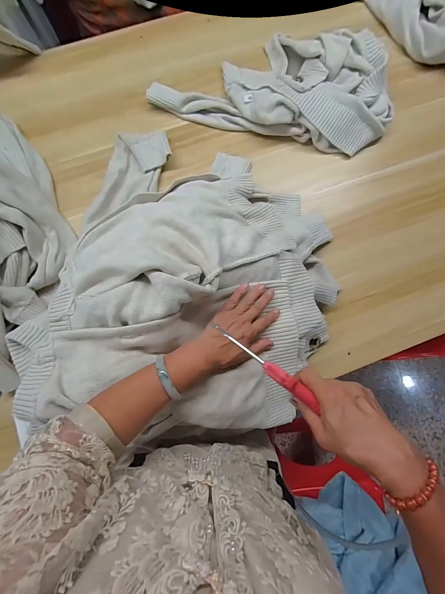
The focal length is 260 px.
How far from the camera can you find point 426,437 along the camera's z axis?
1.248 meters

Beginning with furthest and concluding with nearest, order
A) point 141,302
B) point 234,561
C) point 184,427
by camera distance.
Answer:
point 184,427 → point 141,302 → point 234,561

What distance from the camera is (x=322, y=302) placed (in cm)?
56.6

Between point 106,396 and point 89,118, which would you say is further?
point 89,118

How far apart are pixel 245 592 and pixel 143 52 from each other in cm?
101.8

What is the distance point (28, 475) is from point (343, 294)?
0.623 metres

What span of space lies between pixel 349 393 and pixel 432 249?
21.04 inches

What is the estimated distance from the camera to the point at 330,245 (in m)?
0.645

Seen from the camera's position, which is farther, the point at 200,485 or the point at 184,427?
the point at 184,427

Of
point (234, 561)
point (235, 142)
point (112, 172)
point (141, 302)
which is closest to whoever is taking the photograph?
point (234, 561)

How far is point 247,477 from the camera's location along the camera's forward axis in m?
0.411

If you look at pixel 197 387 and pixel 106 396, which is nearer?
pixel 106 396

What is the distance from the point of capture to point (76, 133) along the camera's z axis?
2.081ft

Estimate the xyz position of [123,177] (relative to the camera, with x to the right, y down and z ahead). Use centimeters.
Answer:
(-22.8, -27.4, 59.7)

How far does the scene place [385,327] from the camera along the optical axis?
1.924ft

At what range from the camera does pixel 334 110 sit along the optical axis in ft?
1.936

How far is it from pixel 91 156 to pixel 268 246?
511mm

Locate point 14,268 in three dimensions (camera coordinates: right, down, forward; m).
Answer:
(-0.423, -0.058, 0.530)

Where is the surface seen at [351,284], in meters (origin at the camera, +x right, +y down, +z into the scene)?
(0.308, -0.030, 0.618)

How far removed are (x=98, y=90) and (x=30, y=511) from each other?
848mm

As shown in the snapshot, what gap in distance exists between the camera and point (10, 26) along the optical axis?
0.617 m

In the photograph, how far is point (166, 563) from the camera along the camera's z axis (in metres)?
0.197

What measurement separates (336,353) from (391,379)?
0.939m
